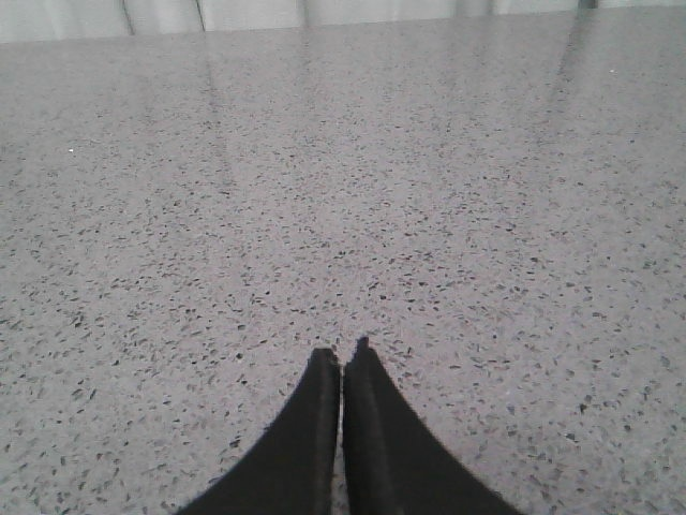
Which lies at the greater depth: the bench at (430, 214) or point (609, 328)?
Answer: The bench at (430, 214) is more distant.
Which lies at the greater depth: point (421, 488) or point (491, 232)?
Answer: Point (491, 232) is more distant.
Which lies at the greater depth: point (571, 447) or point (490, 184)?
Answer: Point (490, 184) is more distant.
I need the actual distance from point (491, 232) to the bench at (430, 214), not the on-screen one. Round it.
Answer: Around 3 cm, point to point.
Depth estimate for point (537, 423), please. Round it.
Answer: I'd say 15 cm.
